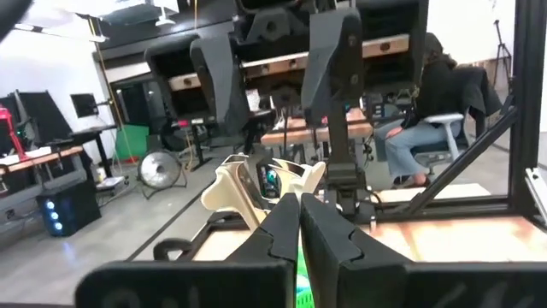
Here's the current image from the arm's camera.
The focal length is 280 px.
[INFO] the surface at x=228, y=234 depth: 28.2 in
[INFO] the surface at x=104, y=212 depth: 134.7 in
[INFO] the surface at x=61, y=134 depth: 127.5 in
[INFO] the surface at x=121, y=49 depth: 207.3 in
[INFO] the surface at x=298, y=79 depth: 8.1 in
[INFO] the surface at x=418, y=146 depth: 85.1 in
